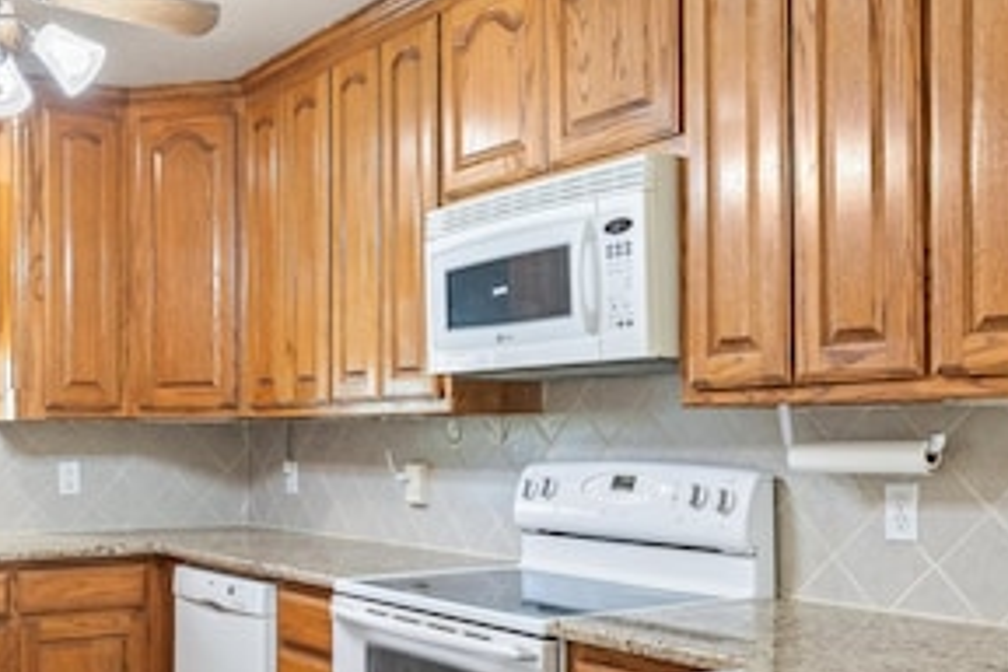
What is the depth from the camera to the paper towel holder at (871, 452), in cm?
234.4
